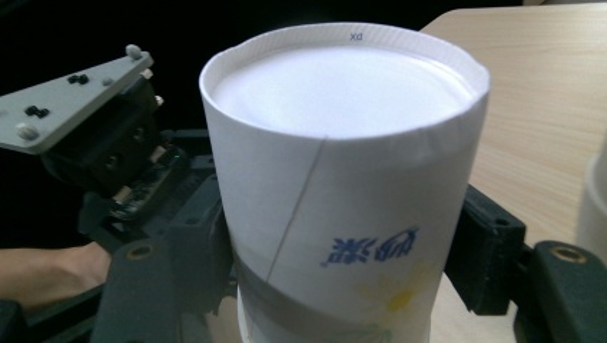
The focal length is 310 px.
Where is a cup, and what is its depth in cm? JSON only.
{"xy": [344, 177], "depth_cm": 4.7}
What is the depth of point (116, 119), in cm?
15.5
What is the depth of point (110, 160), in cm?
15.2
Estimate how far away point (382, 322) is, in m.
0.07
